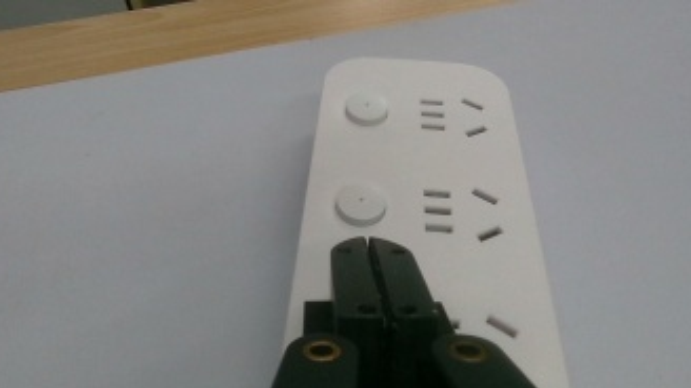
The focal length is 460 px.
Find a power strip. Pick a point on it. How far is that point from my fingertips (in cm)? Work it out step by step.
Where the fingertips would meet: at (359, 283), depth ≈ 11.4 cm
Power strip: at (418, 182), depth ≈ 14.0 cm
Forward = object depth − fingertip depth = 14.0 − 11.4 = 2.6 cm
Right of the fingertips ≈ 2.0 cm
Down from the fingertips ≈ -2.9 cm
Straight-line distance = √(forward² + right² + down²) = √(2.6² + 2.0² + (-2.9)²) = 4.4 cm
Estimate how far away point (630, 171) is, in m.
0.18
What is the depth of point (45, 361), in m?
0.14
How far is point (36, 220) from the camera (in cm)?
17.1
